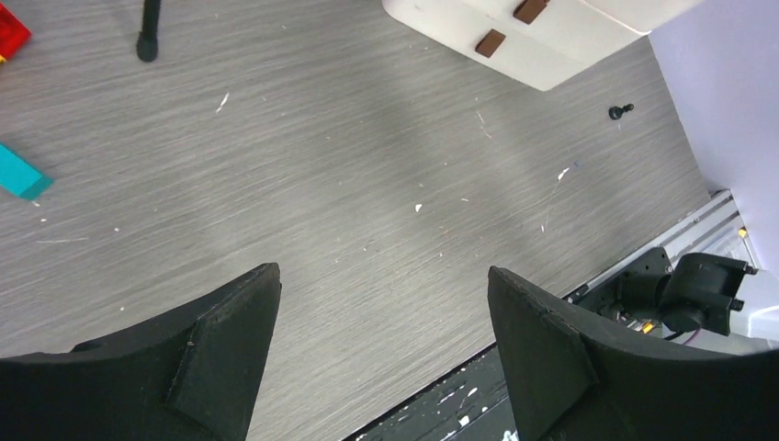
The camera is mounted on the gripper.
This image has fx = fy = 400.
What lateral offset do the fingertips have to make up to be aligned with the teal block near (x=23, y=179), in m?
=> About 0.299 m left.
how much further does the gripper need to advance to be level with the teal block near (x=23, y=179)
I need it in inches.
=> 6.0 in ahead.
